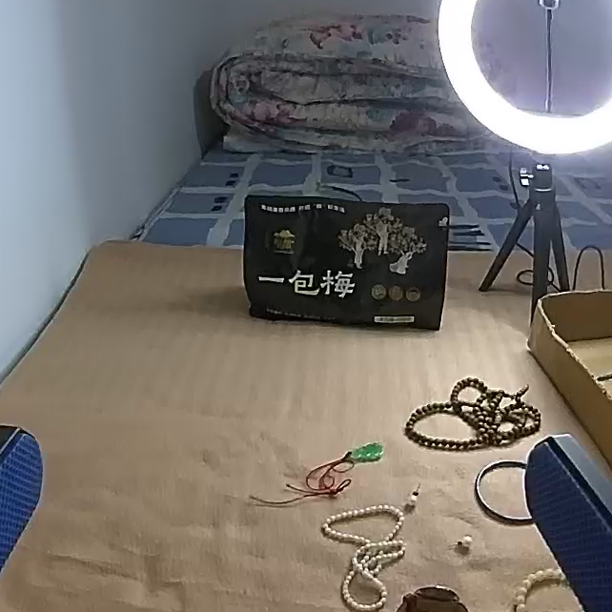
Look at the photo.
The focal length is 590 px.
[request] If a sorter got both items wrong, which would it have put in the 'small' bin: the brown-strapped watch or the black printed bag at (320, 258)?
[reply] The black printed bag
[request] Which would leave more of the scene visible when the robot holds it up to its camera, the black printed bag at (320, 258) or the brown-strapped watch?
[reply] The brown-strapped watch
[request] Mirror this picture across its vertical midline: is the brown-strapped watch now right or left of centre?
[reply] Left
